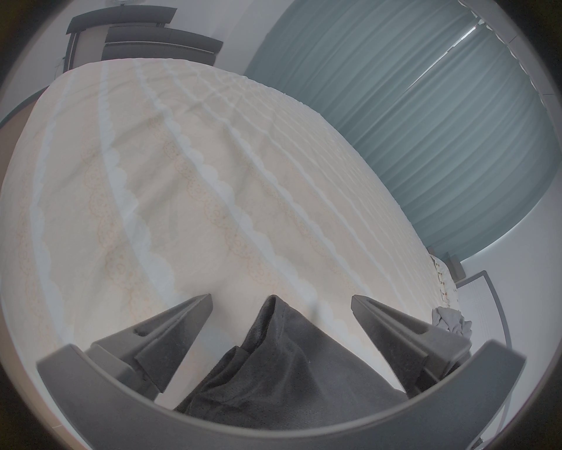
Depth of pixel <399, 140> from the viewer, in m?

0.981 m

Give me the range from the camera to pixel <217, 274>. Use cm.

9.6 cm

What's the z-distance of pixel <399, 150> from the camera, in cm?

101.5 cm

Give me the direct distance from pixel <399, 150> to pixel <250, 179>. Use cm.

148.2 cm

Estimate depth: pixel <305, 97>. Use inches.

48.7 in

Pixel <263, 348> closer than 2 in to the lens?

no

